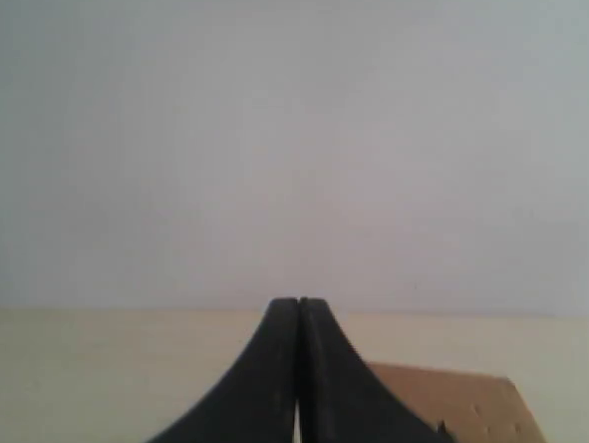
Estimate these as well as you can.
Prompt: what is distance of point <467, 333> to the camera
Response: 26.7 inches.

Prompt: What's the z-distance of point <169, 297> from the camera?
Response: 27.7 inches.

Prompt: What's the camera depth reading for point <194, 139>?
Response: 25.0 inches.

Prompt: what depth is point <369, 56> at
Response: 24.2 inches.

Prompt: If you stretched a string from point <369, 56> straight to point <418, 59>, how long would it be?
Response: 2.5 inches.

